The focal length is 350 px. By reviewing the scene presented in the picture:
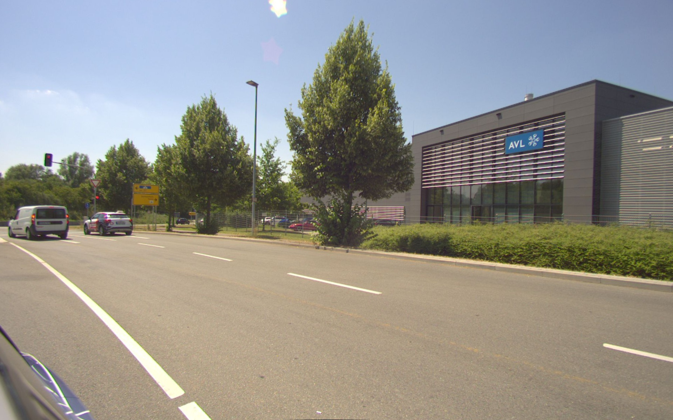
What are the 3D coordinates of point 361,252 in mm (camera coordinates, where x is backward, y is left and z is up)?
(-11447, -979, -1401)

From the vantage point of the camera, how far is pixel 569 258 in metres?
10.8

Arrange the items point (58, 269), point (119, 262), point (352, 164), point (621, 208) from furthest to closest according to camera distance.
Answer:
point (621, 208) → point (352, 164) → point (119, 262) → point (58, 269)

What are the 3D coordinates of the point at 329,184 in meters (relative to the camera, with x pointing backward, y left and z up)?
(-13.70, 0.07, 0.93)

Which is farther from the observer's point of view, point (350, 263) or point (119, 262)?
point (119, 262)

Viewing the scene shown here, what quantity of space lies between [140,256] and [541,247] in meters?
13.5

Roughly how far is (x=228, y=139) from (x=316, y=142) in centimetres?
1374

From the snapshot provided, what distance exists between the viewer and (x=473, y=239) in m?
13.4

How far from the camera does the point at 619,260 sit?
32.2 ft

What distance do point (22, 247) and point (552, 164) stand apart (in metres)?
32.8

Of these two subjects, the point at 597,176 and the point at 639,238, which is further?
the point at 597,176

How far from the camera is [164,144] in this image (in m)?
24.4

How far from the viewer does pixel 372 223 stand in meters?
14.0

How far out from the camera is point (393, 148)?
12.8 m

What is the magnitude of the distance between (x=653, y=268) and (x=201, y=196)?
83.4 feet

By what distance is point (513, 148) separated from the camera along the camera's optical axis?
2961 centimetres

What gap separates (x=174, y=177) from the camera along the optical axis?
24.2 m

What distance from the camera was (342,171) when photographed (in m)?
13.8

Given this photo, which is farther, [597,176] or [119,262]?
[597,176]

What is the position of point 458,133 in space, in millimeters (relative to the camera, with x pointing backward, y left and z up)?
(-35484, -12884, 7432)

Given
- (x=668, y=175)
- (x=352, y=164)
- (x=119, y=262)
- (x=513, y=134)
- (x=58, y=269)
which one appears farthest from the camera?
(x=513, y=134)

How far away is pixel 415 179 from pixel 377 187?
1.56 m

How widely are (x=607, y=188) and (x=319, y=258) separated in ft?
76.9
